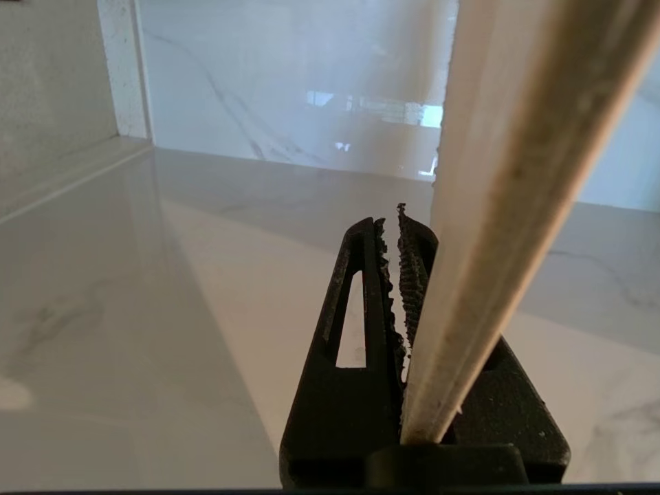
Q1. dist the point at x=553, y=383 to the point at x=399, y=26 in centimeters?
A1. I get 41.8 cm.

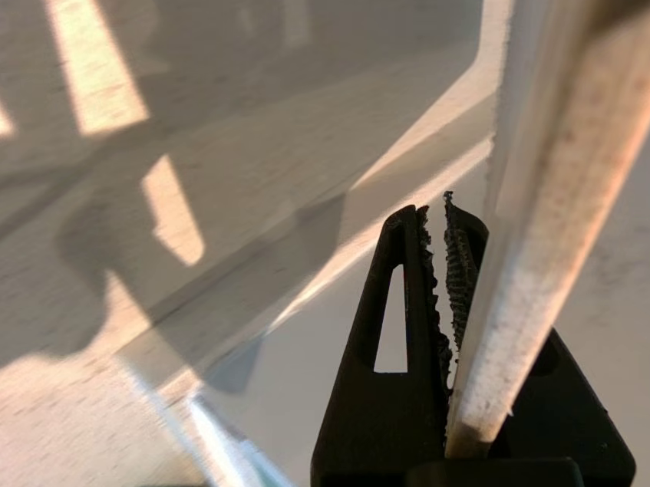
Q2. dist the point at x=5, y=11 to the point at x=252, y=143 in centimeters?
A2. I get 12.9 cm.

